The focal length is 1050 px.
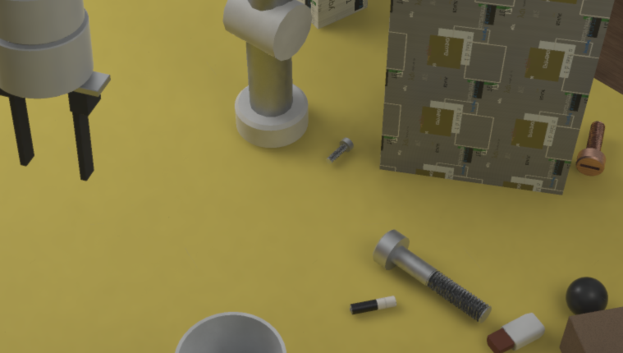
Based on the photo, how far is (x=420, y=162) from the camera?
111.3 centimetres

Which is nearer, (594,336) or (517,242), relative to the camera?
(594,336)

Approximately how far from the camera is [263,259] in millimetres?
1054

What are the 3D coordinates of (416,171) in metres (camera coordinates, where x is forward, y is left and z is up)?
(1.125, -0.113, 0.006)

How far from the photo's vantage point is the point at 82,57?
0.81 metres

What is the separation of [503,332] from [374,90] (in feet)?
1.18

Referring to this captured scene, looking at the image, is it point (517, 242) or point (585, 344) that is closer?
point (585, 344)

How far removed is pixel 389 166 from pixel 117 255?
11.90 inches

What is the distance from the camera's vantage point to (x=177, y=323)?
1.00 m

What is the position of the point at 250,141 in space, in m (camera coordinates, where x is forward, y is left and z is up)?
(1.154, 0.067, 0.038)

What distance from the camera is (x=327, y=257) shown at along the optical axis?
3.462 ft

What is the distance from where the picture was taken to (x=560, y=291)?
1.03m

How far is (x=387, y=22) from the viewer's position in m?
1.30

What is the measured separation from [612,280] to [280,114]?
0.39 meters

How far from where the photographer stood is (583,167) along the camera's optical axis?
1.12 m

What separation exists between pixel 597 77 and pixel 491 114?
3.776ft

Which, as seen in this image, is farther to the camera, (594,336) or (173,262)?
(173,262)
